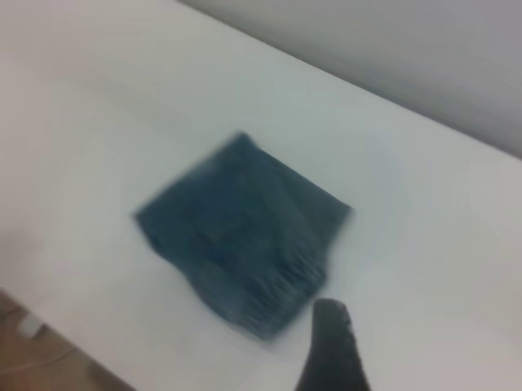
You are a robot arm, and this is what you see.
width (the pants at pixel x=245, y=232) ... 257 mm
